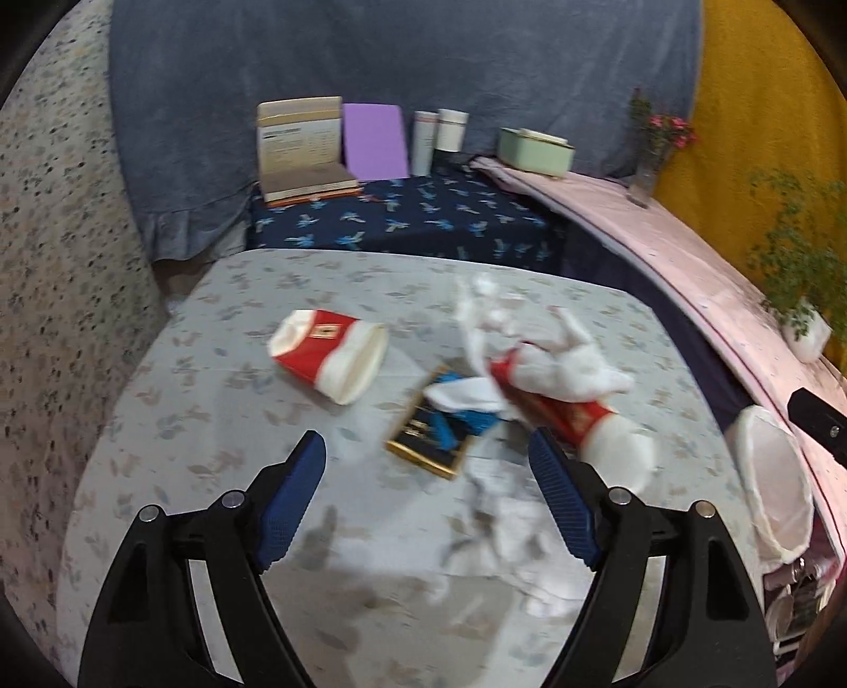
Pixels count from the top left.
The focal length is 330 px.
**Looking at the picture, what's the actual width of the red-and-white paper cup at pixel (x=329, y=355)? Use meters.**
0.095 meters.

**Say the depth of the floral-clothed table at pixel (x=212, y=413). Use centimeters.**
22.7 centimeters.

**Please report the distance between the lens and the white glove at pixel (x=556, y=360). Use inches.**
7.2 inches.

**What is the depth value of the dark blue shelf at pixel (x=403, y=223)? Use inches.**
22.8 inches.

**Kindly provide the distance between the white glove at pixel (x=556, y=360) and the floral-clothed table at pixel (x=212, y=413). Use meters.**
0.265 meters.

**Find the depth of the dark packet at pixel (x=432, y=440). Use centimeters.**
22.9 centimeters.

